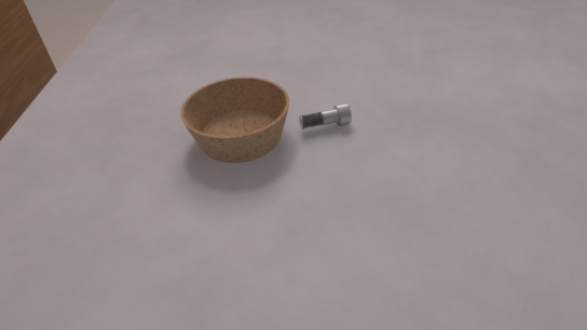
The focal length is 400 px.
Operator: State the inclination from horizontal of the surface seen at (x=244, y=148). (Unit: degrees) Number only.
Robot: 74
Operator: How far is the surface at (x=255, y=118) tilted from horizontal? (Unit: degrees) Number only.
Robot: 0
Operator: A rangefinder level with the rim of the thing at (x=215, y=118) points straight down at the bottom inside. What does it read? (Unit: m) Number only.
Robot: 0.024
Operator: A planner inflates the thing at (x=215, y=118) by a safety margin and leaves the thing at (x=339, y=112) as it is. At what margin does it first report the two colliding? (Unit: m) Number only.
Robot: 0.010
